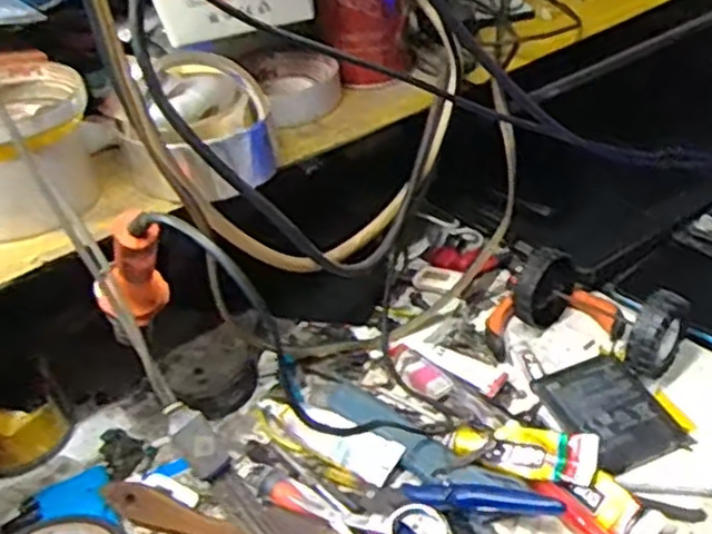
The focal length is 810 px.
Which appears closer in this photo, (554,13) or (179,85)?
(179,85)

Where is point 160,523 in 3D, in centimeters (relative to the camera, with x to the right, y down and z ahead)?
(-11.1, 14.7, 47.6)

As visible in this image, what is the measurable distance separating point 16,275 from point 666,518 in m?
0.377

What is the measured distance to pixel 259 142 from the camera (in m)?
0.497

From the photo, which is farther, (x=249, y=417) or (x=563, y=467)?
(x=249, y=417)

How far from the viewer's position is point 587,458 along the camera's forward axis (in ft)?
1.436

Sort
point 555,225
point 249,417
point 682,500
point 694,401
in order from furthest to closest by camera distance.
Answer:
point 555,225
point 249,417
point 694,401
point 682,500

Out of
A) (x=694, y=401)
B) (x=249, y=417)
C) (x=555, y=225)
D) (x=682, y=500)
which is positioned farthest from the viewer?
(x=555, y=225)

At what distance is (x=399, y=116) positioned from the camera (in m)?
0.575

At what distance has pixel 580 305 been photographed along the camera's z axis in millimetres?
586

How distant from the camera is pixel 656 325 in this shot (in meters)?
0.490

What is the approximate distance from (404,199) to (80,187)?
0.700 ft

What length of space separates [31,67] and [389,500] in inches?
13.57

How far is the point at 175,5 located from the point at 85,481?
1.000ft

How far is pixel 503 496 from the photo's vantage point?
43.3 centimetres

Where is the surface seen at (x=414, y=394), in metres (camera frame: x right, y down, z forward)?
(0.039, 0.085, 0.539)

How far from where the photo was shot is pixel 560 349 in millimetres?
557

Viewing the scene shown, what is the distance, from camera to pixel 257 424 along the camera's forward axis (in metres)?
0.540

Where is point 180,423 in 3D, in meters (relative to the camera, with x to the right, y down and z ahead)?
(-0.075, 0.067, 0.356)

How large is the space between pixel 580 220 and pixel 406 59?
188mm

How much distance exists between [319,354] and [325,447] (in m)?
0.095

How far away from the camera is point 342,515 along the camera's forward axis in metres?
0.444

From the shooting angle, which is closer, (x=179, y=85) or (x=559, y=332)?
(x=179, y=85)
